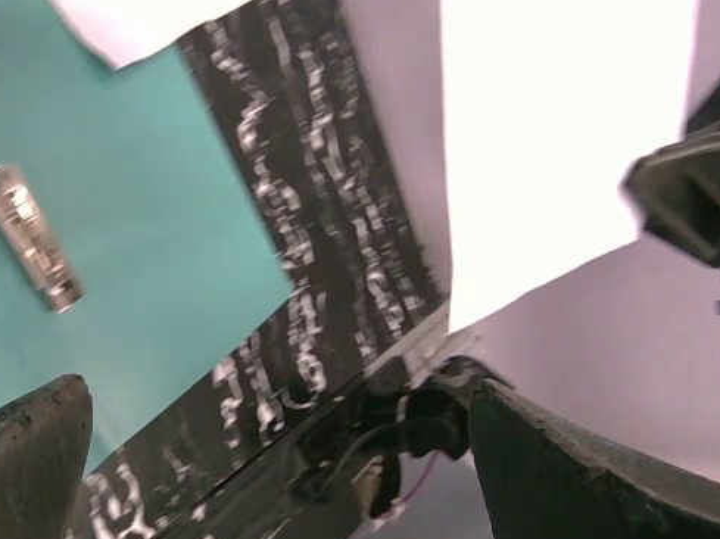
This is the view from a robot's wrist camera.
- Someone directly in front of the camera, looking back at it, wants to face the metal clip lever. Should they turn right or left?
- right
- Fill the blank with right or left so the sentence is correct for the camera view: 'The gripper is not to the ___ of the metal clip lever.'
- left
